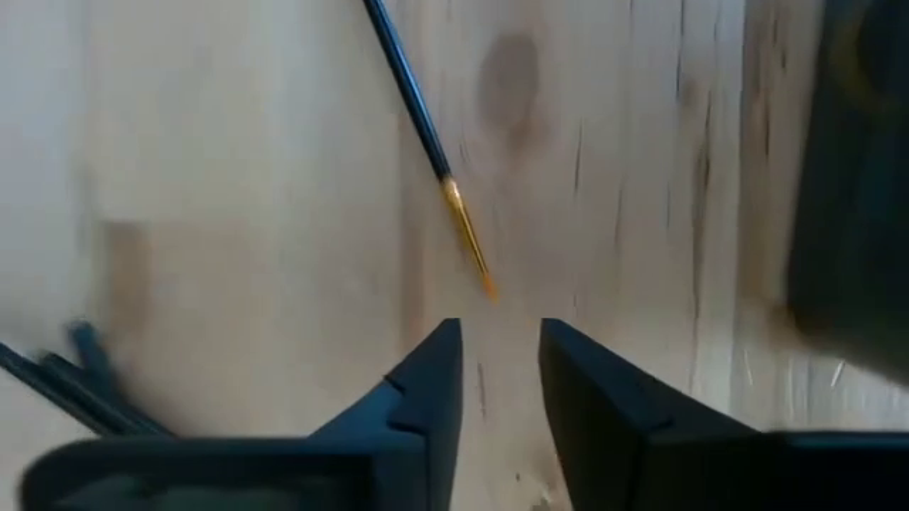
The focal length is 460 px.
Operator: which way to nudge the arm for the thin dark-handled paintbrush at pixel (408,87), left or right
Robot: left
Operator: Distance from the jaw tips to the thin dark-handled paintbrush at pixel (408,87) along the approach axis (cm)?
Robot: 4 cm
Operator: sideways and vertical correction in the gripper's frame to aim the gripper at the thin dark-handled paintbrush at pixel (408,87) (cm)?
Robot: left 3 cm and up 5 cm
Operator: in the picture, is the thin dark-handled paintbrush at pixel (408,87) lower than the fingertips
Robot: no
